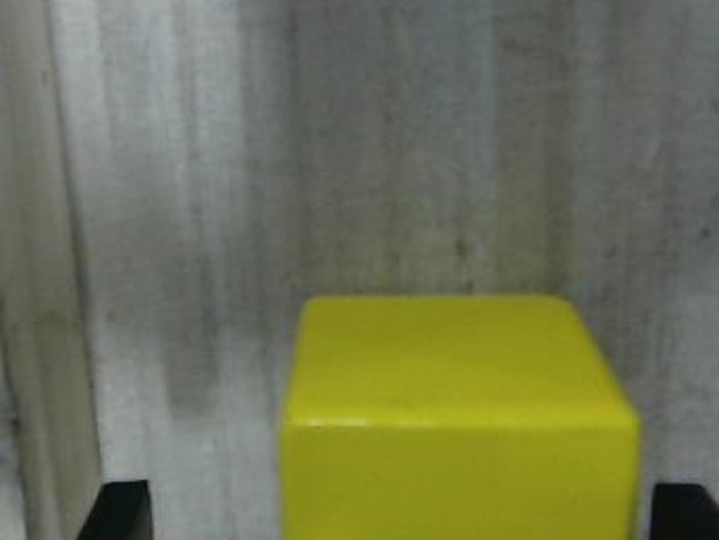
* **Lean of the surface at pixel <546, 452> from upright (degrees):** 88 deg
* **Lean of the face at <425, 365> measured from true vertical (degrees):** 1 deg
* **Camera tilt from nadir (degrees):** 19 deg
